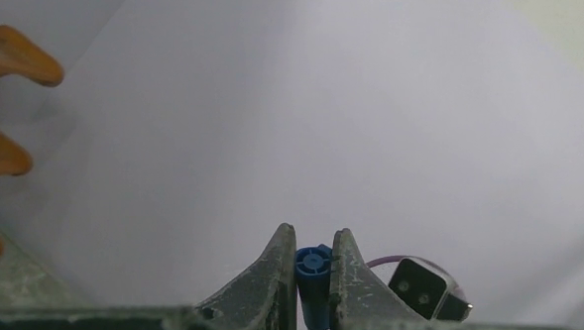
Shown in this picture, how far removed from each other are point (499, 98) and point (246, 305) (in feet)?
2.447

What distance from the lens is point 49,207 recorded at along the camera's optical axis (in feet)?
2.698

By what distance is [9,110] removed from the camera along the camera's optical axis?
30.75 inches

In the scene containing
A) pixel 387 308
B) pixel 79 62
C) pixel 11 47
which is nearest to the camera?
pixel 387 308

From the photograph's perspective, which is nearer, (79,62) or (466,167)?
(466,167)

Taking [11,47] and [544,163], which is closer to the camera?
[11,47]

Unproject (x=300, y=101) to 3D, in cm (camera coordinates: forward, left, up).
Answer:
(74.8, -1.8, 10.9)

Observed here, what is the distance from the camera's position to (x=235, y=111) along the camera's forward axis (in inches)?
30.09

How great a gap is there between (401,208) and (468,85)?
0.797 ft

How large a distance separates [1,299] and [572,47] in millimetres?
1008

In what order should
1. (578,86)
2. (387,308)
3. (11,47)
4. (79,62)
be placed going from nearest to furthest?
(387,308) → (11,47) → (578,86) → (79,62)

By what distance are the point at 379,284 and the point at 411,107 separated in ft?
2.210

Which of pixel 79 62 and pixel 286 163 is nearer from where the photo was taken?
pixel 286 163

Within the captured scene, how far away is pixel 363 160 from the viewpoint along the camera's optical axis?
2.399 feet

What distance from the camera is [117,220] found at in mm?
796

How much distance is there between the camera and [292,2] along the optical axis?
0.756 meters

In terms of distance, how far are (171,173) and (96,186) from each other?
0.141m

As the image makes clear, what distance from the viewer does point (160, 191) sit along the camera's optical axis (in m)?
0.784

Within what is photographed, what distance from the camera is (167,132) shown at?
2.574 feet

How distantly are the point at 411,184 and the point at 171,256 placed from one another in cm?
44.2

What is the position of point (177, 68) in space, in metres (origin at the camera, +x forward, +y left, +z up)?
(0.785, 0.197, 0.168)

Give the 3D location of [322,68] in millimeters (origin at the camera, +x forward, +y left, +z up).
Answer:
(744, -55, 165)

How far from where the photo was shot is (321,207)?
2.420 feet
